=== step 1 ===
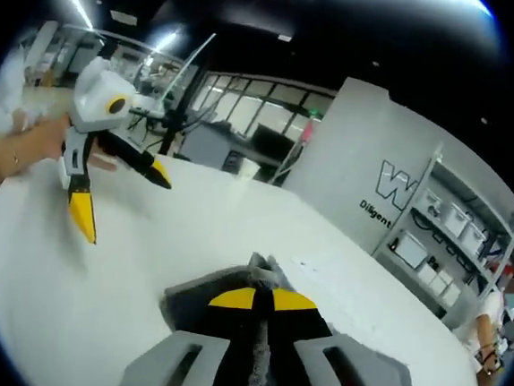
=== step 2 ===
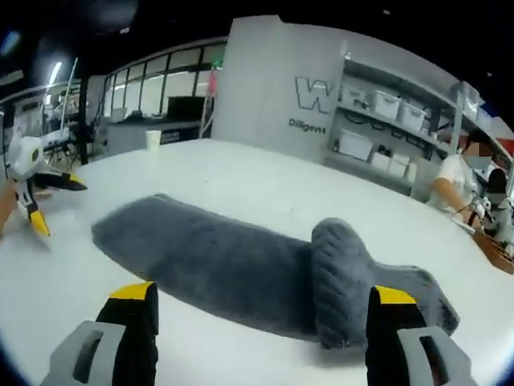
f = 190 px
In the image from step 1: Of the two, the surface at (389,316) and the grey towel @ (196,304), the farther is the surface at (389,316).
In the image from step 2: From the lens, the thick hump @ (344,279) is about 0.17 metres away.
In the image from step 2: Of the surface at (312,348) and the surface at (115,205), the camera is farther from the surface at (115,205).
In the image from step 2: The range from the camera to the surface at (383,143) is 2.10 metres.
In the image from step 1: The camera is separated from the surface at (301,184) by 2.80 metres.
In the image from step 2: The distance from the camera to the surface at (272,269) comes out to 0.23 metres.
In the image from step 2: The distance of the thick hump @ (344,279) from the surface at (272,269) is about 0.09 metres.
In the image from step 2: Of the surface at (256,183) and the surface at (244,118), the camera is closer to the surface at (256,183).
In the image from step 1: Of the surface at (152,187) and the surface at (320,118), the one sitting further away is the surface at (320,118).
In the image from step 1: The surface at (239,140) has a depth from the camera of 2.51 metres.
